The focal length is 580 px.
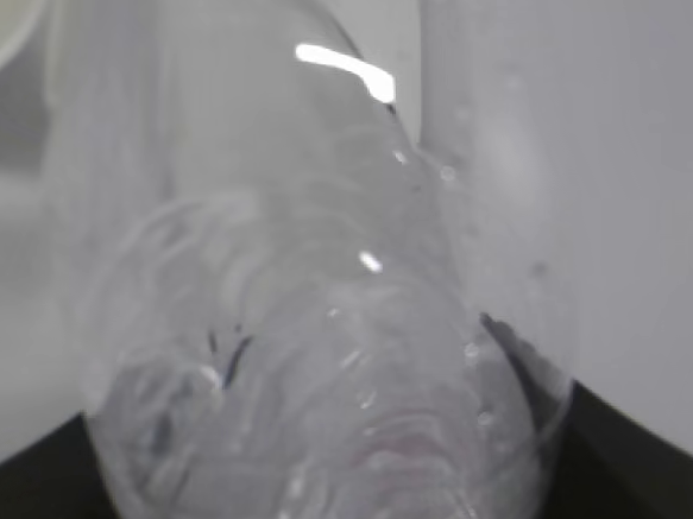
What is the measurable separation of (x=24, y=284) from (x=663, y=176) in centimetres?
30.8

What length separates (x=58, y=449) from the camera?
0.257ft

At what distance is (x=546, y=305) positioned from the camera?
0.343 meters

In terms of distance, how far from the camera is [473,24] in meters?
0.377

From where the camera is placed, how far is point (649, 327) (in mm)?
318

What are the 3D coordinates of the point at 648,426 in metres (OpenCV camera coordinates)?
(0.162, 0.090, 0.319)

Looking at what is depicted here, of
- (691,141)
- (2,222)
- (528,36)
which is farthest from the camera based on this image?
(528,36)

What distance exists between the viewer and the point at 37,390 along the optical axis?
0.699 feet

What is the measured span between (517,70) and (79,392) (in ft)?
0.990

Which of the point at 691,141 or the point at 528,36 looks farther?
the point at 528,36

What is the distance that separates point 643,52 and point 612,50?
0.65 inches

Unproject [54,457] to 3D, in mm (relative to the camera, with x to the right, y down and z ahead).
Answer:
(-37, 25, 77)

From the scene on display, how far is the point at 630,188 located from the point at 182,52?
24.7 centimetres

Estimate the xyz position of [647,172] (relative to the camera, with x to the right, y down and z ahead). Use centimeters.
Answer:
(16.4, -4.8, 31.9)

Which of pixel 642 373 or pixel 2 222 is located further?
pixel 642 373

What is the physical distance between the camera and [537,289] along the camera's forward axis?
346 millimetres

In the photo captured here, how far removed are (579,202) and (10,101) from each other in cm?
29.0

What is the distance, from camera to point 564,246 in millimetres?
344

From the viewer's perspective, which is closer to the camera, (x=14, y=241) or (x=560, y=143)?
(x=14, y=241)

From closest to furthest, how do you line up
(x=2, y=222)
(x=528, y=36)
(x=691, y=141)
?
(x=2, y=222), (x=691, y=141), (x=528, y=36)

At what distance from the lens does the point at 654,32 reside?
12.41 inches

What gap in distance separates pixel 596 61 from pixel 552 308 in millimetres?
145

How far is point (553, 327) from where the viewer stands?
1.121 ft
